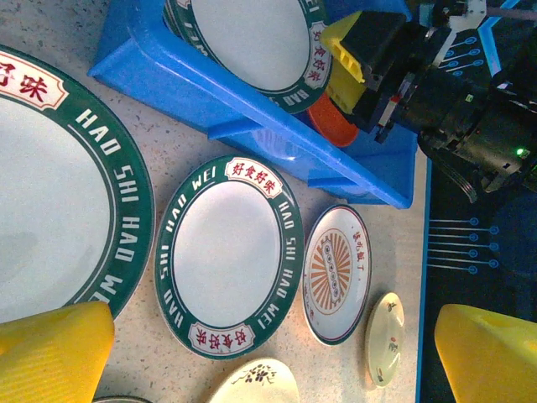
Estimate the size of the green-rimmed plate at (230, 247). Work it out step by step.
True size: about 17.3 cm
Edge pixels: (215, 359), (243, 157)
Apparent size = sqrt((243 - 215)^2 + (359 - 157)^2) = 204 px
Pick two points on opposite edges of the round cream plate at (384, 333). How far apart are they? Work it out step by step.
True size: about 14.8 cm
Edge pixels: (385, 295), (385, 385)
Apparent size = 385 - 295 = 90 px
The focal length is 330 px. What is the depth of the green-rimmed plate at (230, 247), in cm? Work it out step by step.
Distance from the camera = focal length * true size / apparent size = 330 * 17.3 / 204 = 28.0 cm
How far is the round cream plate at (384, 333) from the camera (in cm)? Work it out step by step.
Distance from the camera = focal length * true size / apparent size = 330 * 14.8 / 90 = 54.3 cm
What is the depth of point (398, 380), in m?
0.625
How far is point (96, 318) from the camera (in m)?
0.086
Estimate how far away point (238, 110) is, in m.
0.197
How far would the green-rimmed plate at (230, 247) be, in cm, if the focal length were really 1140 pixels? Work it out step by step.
Distance from the camera = focal length * true size / apparent size = 1140 * 17.3 / 204 = 96.7 cm
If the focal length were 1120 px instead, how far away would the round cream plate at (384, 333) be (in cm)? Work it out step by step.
Distance from the camera = focal length * true size / apparent size = 1120 * 14.8 / 90 = 184.2 cm
